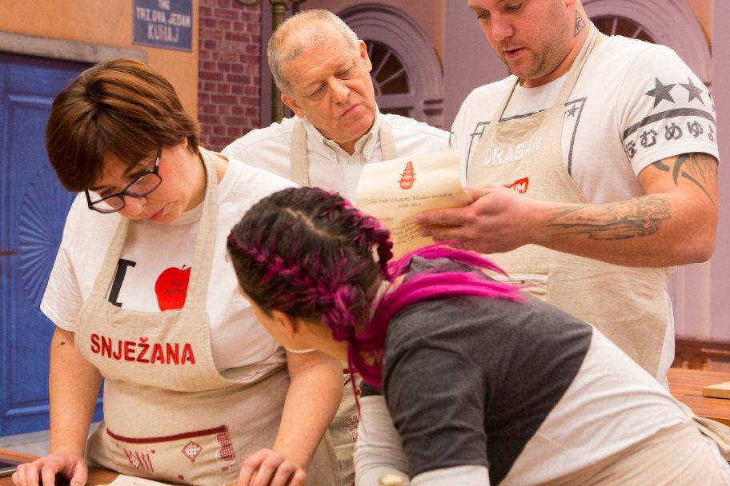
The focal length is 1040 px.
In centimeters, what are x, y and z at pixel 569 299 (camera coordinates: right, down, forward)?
(39, 11, 195)

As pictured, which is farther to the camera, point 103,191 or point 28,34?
point 28,34

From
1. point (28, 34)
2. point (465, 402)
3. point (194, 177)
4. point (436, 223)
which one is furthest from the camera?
point (28, 34)

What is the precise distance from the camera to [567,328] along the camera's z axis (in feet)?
4.41

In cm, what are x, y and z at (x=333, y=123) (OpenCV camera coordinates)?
(-8, -30, 261)

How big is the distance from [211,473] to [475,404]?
777mm

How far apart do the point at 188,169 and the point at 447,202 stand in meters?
0.53

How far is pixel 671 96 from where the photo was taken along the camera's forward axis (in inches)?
73.3

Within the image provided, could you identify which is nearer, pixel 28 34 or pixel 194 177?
pixel 194 177

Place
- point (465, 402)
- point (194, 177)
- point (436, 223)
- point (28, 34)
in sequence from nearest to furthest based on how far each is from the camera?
point (465, 402) < point (436, 223) < point (194, 177) < point (28, 34)

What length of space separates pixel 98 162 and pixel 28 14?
14.7 ft

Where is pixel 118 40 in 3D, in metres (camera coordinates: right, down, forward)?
(-1.48, -1.22, 6.28)

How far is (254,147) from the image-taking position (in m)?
2.80

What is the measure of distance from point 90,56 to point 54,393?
175 inches

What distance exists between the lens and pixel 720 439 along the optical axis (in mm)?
1613

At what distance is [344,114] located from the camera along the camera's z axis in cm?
259

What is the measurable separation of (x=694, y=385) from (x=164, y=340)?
191 centimetres

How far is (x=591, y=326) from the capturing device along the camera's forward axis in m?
1.38

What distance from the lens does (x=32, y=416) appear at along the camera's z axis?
5.84m

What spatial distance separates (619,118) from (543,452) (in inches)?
31.8

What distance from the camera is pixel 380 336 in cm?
132

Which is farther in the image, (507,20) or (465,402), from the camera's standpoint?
(507,20)

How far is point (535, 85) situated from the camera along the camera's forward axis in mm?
2127
